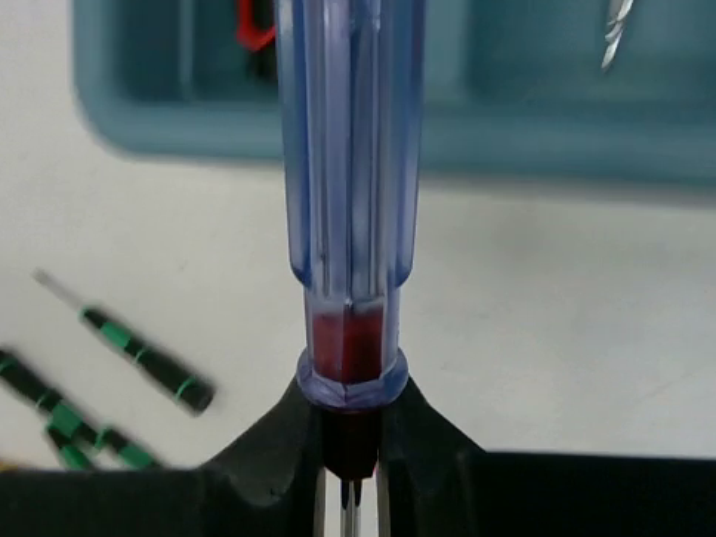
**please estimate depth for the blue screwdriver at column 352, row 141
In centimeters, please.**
It's about 8.3 centimeters away.

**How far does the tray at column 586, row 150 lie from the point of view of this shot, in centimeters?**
I'd say 17.4 centimeters.

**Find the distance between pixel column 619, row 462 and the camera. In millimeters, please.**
Looks like 35 millimeters.

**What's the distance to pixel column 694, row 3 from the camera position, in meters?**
Depth: 0.216 meters.

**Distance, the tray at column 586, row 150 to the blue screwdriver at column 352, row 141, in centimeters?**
~11.5 centimeters

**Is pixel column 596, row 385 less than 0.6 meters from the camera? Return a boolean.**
true

